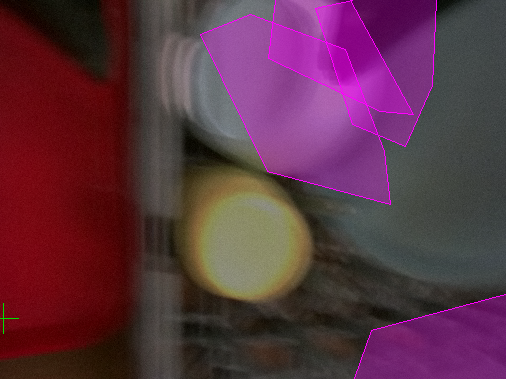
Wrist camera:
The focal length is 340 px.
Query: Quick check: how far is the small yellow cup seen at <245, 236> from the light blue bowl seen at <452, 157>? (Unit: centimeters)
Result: I'd say 18.6 cm.
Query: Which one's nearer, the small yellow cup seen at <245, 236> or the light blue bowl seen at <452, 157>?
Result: The small yellow cup, I think.
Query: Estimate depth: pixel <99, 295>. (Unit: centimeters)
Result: Looks like 24.6 cm.
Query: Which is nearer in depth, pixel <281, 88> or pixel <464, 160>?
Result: Pixel <281, 88> is closer to the camera.
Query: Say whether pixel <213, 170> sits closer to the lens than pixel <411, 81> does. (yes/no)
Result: Yes.
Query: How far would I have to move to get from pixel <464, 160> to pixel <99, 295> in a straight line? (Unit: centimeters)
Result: 28.9 cm or so.
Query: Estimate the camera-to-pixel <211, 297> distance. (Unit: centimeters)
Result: The depth is 26.5 cm.
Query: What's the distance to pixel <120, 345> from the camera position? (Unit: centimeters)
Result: Maybe 25.4 cm.
